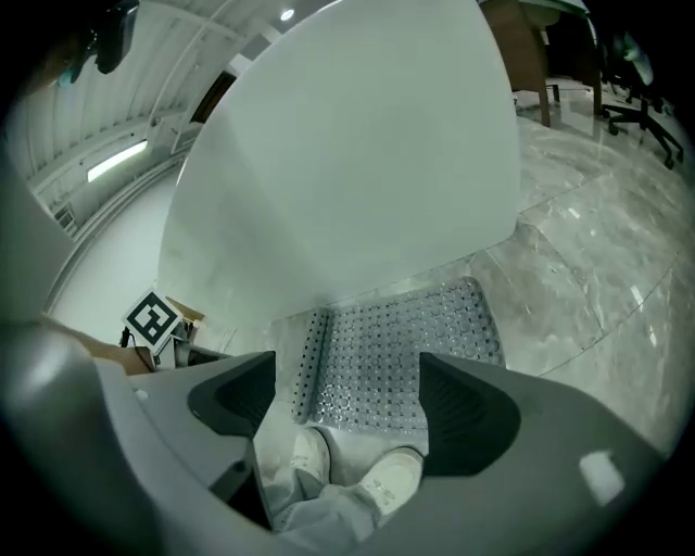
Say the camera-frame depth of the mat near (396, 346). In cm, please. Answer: Its depth is about 37.6 cm.
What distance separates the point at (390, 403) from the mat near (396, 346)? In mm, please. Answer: Straight line: 133 mm.
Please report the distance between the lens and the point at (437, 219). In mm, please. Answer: Close to 321 mm.
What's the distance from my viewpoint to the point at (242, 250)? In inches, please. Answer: About 15.2 in from the camera.
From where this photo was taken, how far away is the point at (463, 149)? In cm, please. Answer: I'd say 20.3 cm.
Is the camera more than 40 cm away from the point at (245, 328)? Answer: Yes.
